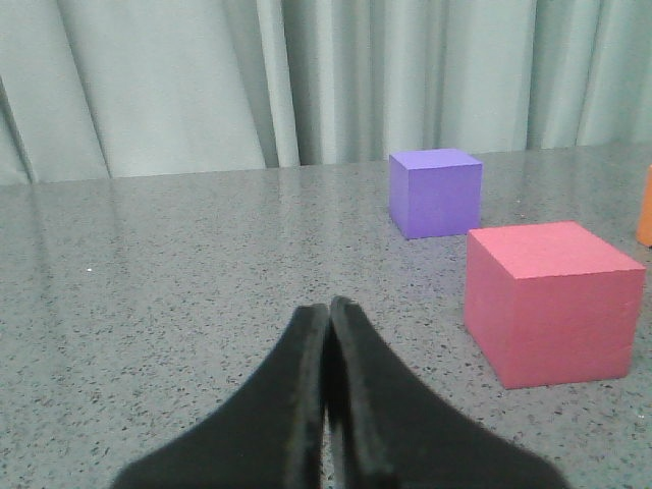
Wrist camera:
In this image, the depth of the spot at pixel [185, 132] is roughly 63cm.
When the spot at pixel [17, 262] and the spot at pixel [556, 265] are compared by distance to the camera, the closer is the spot at pixel [556, 265].
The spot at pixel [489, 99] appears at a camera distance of 66cm.
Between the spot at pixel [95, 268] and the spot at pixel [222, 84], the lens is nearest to the spot at pixel [95, 268].
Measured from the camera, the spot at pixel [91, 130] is 62cm away.
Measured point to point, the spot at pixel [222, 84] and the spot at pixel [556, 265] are 49cm apart.
